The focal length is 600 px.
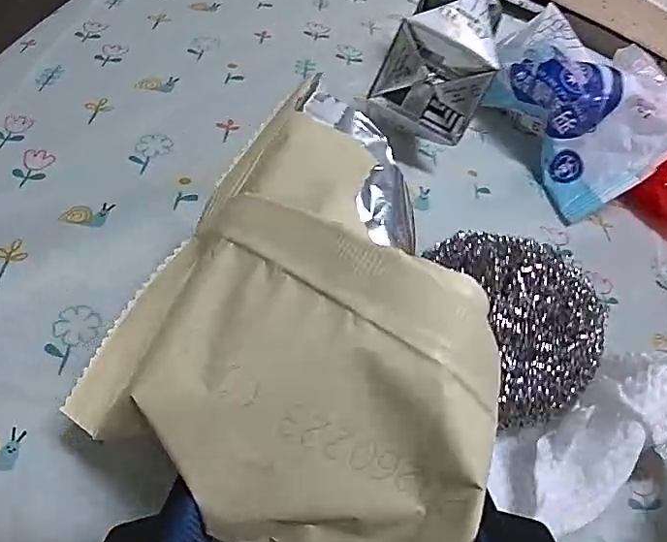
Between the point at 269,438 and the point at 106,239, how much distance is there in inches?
5.47

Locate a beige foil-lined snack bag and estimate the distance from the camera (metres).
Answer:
(313, 354), 0.098 metres

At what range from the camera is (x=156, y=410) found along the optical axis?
4.09 inches

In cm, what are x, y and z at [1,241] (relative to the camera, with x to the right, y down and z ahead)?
(-12.3, -1.3, 19.7)

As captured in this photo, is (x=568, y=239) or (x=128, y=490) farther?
(x=568, y=239)

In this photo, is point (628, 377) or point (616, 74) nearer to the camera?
point (628, 377)

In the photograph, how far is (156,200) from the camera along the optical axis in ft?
0.746

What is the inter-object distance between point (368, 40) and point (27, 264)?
9.81 inches

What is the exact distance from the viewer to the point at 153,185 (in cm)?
23.2

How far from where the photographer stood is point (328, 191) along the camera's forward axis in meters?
0.118

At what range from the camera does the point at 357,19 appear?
1.216ft

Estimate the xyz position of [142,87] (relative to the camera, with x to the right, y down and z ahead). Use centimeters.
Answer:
(-9.3, -9.1, 27.4)

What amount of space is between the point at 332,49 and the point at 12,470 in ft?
0.922

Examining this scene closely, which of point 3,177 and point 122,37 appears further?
point 122,37

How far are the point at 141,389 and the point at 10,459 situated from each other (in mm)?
80

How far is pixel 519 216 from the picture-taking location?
0.271 metres

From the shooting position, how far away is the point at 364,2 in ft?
1.285

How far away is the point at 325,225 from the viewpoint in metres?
0.105
